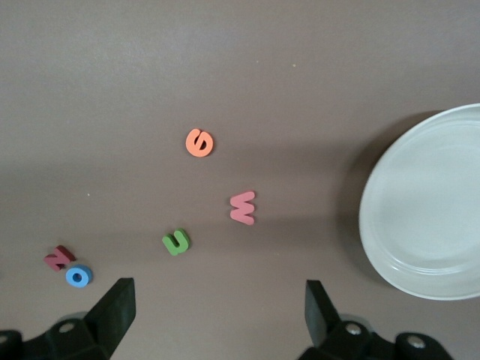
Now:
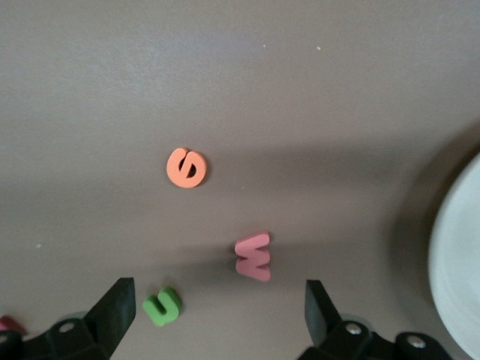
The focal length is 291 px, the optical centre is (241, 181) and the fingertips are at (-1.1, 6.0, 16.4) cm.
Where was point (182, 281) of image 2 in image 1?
[191, 223]
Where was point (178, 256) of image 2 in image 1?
[189, 207]
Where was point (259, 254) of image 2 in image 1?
[247, 206]
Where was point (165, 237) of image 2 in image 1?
[180, 191]
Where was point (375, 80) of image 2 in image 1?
[331, 89]
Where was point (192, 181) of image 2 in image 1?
[203, 152]
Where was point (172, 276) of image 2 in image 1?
[184, 219]
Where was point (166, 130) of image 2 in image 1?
[186, 115]
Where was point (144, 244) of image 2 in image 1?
[165, 196]
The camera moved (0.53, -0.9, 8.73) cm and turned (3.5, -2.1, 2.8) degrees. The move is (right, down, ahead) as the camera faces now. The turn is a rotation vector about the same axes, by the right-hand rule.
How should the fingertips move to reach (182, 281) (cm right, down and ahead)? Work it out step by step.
Match in image 1: (191, 223)
Lens distortion: small
With the camera's turn undone = (191, 223) rotated by (-3.5, 2.1, -2.8) degrees = (204, 243)
Shift in y = 243 - 281 = -38 px
Pixels from centre = 243 - 181 = 62 px
Depth = (focal length × move down - pixels from centre × move ahead) / shift = (291 × (-0.9) - 62 × 8.73) / (-38) = (-261.9 - 541.26) / (-38) = -803.16 / (-38) = 21.1 cm
Right of the camera = (x - centre x) × depth / focal length = (182 - 241) × 21.1 / 291 = -4.3 cm
Down from the camera = (y - centre y) × depth / focal length = (281 - 181) × 21.1 / 291 = 7.3 cm
From the fingertips = (right, down, depth) - fingertips = (-4.3, 7.3, 21.1) - (-1.1, 6.0, 16.4) = (-3.2, 1.3, 4.7) cm
Would the fingertips close on that exact spot? no
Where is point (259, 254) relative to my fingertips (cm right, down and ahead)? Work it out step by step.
Match in image 1: (247, 206)
Lens distortion: small
With the camera's turn undone = (247, 206) rotated by (-3.5, 2.1, -2.8) degrees = (259, 223)
Shift in y = 223 - 254 = -31 px
Pixels from centre = 223 - 181 = 42 px
Depth = (focal length × move down - pixels from centre × move ahead) / shift = (291 × (-0.9) - 42 × 8.73) / (-31) = (-261.9 - 366.66) / (-31) = -628.56 / (-31) = 20.3 cm
Right of the camera = (x - centre x) × depth / focal length = (259 - 241) × 20.3 / 291 = 1.3 cm
Down from the camera = (y - centre y) × depth / focal length = (254 - 181) × 20.3 / 291 = 5.1 cm
From the fingertips = (right, down, depth) - fingertips = (1.3, 5.1, 20.3) - (-1.1, 6.0, 16.4) = (2.4, -0.9, 3.9) cm
Would the fingertips close on that exact spot? no
